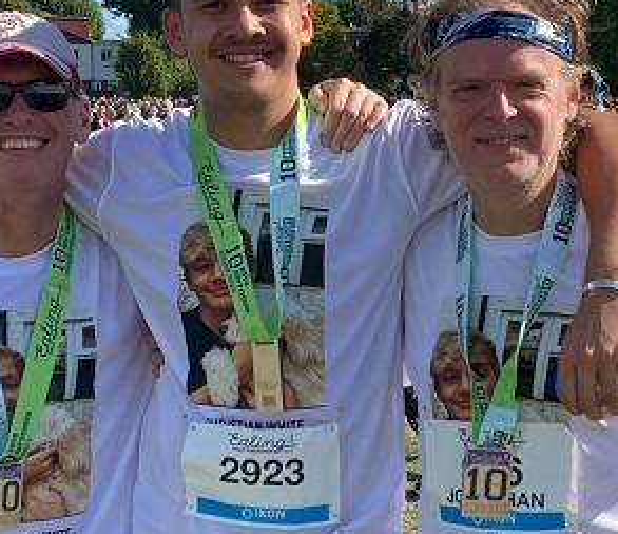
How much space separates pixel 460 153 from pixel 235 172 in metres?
0.55

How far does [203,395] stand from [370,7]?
244ft

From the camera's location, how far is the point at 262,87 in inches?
102

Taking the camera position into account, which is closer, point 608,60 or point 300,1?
point 300,1

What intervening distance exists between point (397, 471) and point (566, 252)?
64 cm

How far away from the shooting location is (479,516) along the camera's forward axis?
2.24 metres

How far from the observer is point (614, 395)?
6.74 ft

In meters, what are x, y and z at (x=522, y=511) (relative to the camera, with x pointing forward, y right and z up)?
(2.21, 0.40, -0.46)

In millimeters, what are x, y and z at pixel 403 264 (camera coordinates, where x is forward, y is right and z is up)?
(2535, 204, 4)

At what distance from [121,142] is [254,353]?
619 mm

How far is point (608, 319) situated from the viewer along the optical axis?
2.06m

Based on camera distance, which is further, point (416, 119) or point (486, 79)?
point (416, 119)

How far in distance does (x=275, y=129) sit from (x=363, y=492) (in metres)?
0.82

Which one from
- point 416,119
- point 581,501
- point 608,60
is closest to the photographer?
point 581,501

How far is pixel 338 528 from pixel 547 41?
1.08 metres

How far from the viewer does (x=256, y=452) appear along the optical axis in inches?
95.0

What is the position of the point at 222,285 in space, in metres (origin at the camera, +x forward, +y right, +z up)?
(2.53, -0.19, -0.04)

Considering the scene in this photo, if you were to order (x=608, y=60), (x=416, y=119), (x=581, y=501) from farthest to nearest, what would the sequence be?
1. (x=608, y=60)
2. (x=416, y=119)
3. (x=581, y=501)

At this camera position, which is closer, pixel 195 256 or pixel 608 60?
pixel 195 256

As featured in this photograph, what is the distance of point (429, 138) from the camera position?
2.60 metres

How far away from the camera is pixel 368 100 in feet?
8.99

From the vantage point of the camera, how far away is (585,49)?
2489 mm

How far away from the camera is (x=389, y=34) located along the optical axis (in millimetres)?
55910
